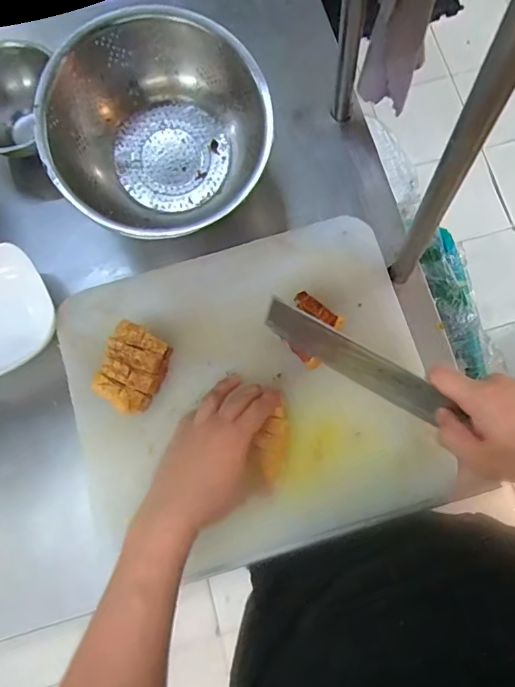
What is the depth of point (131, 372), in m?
0.49
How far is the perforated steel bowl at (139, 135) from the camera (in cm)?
54.0
